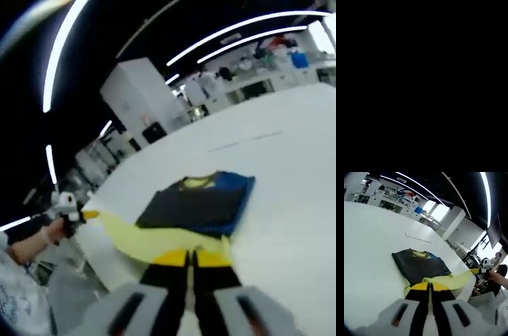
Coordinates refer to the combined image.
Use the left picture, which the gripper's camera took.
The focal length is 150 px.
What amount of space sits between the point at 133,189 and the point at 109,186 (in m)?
0.714

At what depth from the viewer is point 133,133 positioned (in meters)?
3.366

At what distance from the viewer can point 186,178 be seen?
481 millimetres

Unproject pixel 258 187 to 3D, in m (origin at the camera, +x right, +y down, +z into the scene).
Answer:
(0.189, 0.040, 0.266)

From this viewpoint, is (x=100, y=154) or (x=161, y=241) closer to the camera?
(x=161, y=241)

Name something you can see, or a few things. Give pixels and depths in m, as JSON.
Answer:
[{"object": "yellow cloth", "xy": [142, 239], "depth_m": 0.300}]

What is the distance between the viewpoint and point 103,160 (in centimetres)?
608.6

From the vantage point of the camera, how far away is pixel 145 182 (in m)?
0.728

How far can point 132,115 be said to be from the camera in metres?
3.061

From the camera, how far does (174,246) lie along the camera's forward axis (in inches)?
9.61

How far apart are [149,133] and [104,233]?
2538 millimetres

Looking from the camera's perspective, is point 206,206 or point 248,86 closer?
point 206,206

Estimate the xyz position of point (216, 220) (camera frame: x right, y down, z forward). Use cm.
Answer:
(8.9, 9.9, 25.1)

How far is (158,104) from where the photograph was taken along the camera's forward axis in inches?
114.03

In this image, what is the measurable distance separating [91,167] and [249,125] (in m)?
6.285

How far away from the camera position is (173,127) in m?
3.014

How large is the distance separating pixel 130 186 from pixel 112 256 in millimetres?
490

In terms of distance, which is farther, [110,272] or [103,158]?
[103,158]
